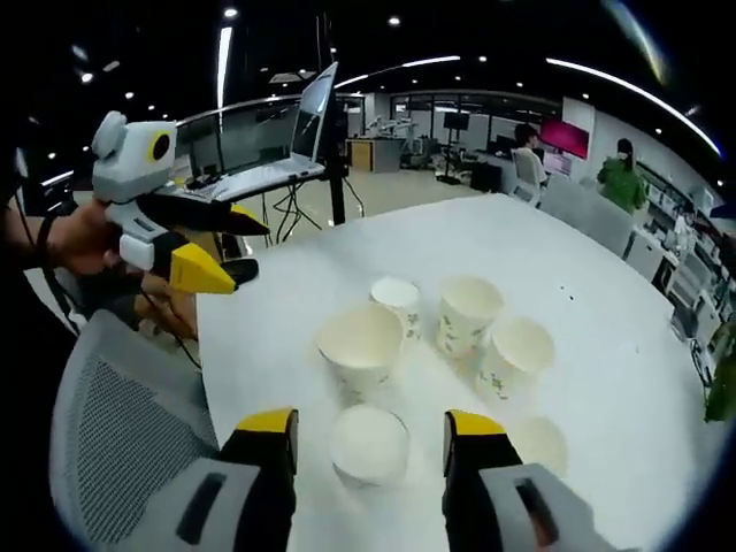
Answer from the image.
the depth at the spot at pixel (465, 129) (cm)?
309.9 cm
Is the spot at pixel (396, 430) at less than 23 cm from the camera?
Yes
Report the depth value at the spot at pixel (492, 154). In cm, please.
327.3 cm
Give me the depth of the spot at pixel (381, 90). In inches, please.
173.6 in
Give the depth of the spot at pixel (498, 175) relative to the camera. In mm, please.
3153 mm
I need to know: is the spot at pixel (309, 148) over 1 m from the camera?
No
